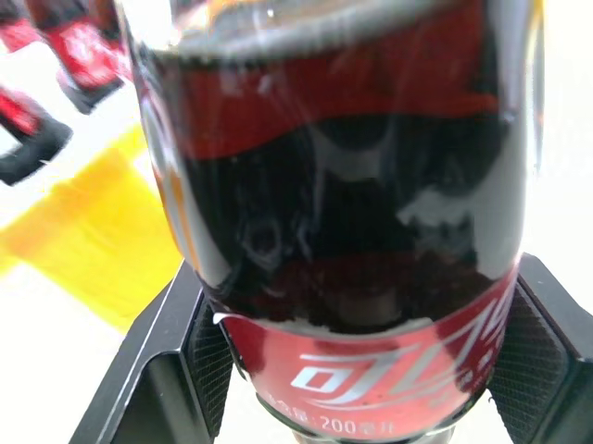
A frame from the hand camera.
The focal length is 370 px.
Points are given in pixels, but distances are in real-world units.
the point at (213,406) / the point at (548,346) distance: 5.9 centimeters
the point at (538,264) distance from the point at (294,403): 5.3 centimeters
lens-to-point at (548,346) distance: 5.8 centimeters
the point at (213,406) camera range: 6.9 centimeters
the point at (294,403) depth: 6.2 centimeters
